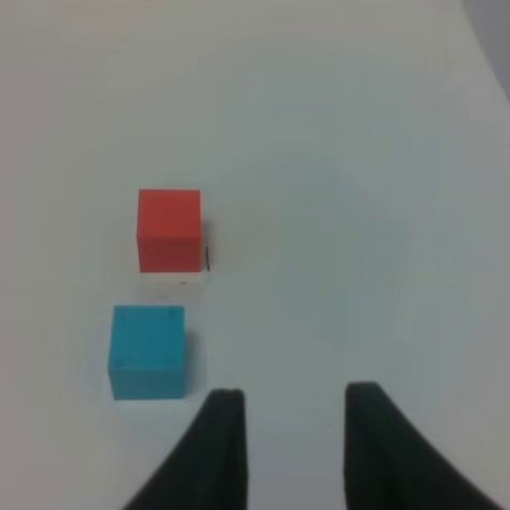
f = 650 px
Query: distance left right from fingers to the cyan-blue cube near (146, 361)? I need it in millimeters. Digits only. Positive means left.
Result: 63
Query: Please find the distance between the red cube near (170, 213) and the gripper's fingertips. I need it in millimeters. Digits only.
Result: 309
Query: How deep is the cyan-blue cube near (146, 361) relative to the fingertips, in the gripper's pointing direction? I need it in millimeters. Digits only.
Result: 207
